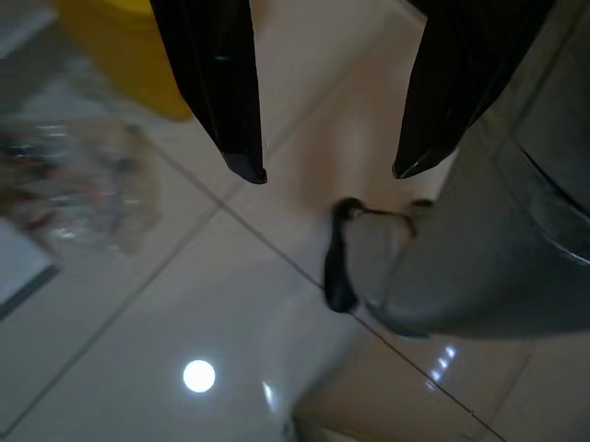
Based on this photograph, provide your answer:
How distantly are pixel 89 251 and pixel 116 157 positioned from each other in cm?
14.7

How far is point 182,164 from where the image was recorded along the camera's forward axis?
599 mm

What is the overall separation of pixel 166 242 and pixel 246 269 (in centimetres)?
13.2

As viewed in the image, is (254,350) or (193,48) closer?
(193,48)

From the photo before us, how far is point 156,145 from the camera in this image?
59.7 cm

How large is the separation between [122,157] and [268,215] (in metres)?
0.237

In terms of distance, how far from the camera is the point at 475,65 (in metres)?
0.068

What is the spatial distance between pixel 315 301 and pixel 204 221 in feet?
0.726

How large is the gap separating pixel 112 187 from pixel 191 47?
52.5 centimetres

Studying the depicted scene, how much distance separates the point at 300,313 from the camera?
1.931ft

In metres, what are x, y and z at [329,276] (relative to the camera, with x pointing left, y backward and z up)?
(-0.054, -0.583, -0.079)

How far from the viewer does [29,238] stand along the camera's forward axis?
513mm

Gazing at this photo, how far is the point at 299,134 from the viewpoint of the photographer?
62.9cm

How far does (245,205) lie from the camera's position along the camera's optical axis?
1.983ft

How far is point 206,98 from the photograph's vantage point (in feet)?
0.241

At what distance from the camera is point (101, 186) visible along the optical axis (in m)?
0.519

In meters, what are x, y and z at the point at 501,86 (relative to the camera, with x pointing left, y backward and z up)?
(-0.040, -0.071, 0.028)

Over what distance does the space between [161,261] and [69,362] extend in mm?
195

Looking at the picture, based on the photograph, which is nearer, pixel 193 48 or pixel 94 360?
pixel 193 48

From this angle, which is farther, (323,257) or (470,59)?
(323,257)

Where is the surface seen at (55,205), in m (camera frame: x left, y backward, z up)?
(0.338, -0.512, 0.030)
